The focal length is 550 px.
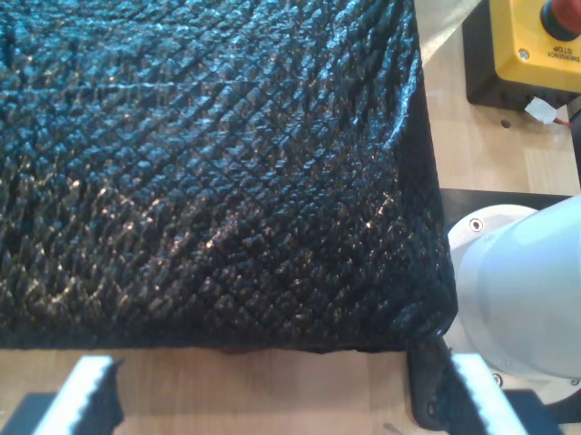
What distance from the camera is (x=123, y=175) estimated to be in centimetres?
21.9

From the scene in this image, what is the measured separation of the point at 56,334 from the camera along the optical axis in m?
0.203

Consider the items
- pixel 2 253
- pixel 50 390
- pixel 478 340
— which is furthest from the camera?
pixel 478 340

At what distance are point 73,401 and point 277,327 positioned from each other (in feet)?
0.381

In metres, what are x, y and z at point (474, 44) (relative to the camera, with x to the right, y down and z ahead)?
(0.127, -0.123, 0.388)

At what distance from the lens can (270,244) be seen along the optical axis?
0.732 feet

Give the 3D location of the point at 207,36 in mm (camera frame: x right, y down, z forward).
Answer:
(-38, -84, 254)

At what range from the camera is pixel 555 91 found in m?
0.372

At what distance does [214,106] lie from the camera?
9.46 inches

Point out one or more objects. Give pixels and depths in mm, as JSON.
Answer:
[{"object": "yellow emergency-stop box", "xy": [535, 41], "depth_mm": 347}]

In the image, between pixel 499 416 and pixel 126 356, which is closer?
pixel 499 416

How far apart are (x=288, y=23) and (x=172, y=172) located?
3.92 inches

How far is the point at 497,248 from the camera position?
32.6 cm

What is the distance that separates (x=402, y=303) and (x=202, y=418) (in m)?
0.131

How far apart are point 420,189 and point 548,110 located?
7.01 inches

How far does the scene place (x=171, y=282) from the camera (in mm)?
210

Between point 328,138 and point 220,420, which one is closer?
point 328,138

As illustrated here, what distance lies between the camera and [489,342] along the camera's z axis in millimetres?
300
